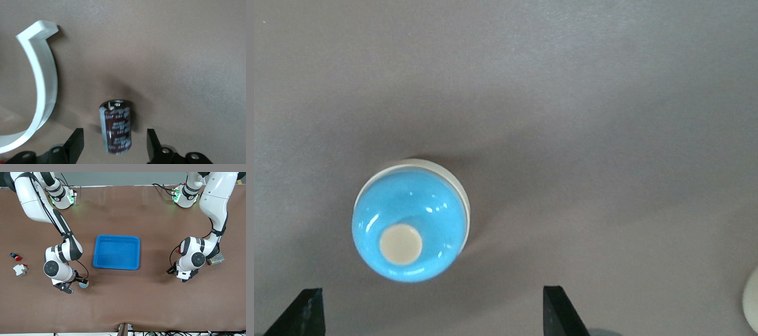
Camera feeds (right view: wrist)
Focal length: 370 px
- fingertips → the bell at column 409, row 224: 3 cm
